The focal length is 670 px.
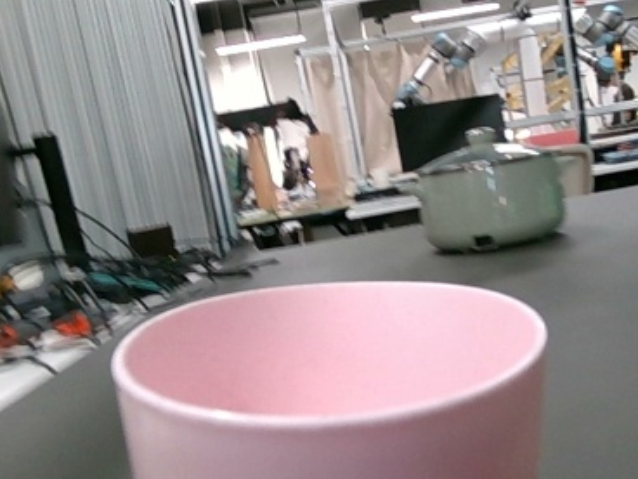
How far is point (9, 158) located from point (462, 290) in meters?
1.247

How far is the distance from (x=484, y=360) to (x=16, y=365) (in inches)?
35.42

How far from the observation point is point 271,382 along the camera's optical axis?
138 mm

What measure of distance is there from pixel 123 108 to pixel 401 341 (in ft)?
9.623

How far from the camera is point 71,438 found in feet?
1.803

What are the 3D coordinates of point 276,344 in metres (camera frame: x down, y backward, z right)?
(0.021, -0.138, -0.008)

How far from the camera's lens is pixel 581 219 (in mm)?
1192

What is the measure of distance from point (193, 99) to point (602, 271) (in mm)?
1230

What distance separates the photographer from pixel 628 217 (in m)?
1.107

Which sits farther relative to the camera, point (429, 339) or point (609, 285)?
point (609, 285)

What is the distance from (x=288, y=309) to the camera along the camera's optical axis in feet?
0.457

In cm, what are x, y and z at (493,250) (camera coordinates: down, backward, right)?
(1.8, -105.2, 28.0)

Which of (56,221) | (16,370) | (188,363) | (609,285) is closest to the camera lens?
(188,363)

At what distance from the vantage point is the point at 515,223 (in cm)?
103.0

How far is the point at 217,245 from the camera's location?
1.774 m

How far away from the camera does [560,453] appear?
343 mm

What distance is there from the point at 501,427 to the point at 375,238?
1.467 metres

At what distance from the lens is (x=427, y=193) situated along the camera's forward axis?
110.6cm

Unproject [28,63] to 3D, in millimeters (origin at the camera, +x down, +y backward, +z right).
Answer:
(-719, -2930, -1173)

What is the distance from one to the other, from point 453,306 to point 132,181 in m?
2.917

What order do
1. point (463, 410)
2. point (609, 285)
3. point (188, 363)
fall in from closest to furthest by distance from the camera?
point (463, 410), point (188, 363), point (609, 285)

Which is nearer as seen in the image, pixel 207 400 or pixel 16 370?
pixel 207 400

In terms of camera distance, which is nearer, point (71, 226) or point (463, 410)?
point (463, 410)
